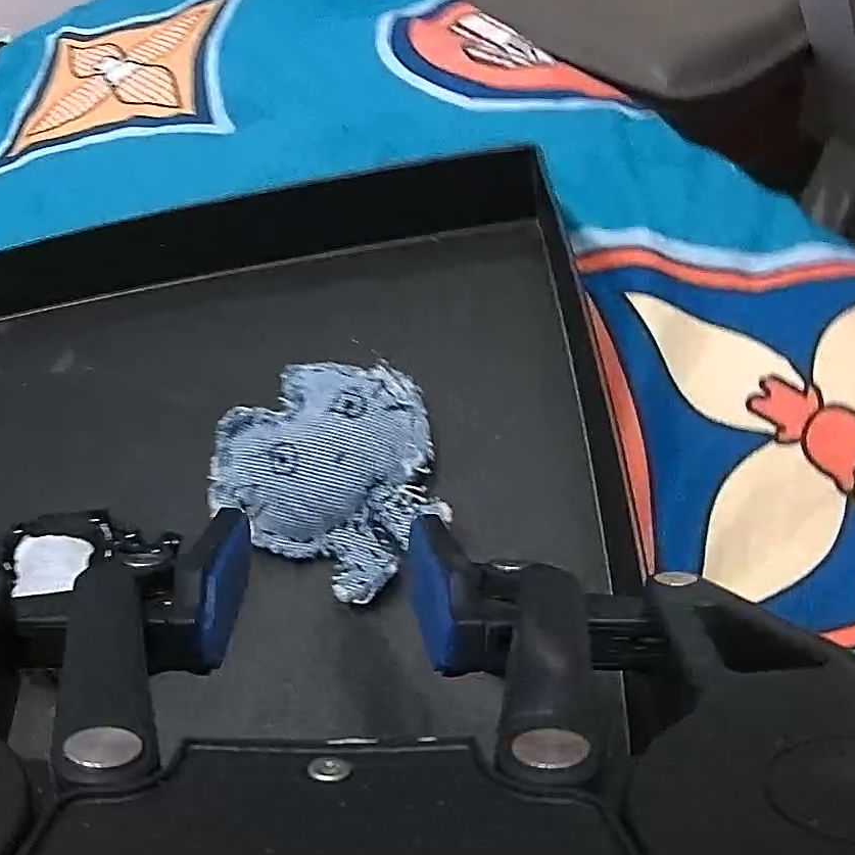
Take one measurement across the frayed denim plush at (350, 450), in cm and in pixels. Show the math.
Real size ≈ 6.3 cm
Edge pixels: (262, 546), (413, 383)
Apparent size = √((413 − 262)² + (546 − 383)²) = 222 px
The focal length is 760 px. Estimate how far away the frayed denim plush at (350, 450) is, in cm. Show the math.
Distance from the camera = focal length × real size ÷ apparent size = 760 × 6.3 ÷ 222 = 21.6 cm
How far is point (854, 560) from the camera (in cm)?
16.5
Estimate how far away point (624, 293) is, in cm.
22.9
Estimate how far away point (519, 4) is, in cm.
45.4
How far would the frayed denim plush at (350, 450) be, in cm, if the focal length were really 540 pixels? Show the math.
Distance from the camera = focal length × real size ÷ apparent size = 540 × 6.3 ÷ 222 = 15.3 cm
